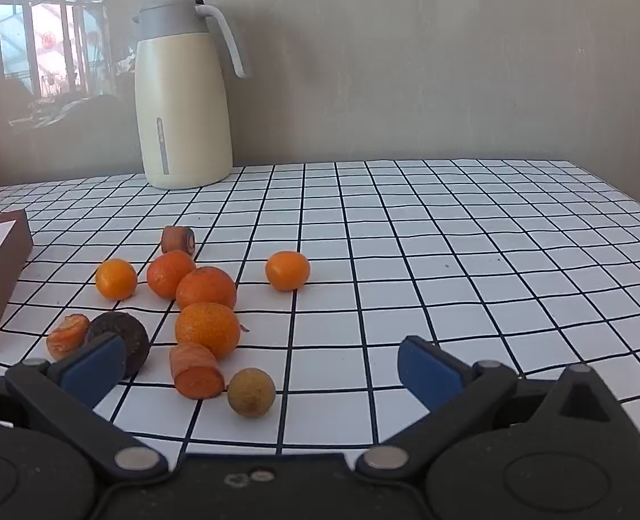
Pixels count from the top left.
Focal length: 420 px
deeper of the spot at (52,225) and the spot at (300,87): The spot at (300,87).
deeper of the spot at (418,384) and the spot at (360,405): The spot at (360,405).
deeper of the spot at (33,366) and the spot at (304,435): The spot at (304,435).
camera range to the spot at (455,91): 0.624 meters.
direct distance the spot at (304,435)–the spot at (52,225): 0.437 meters.
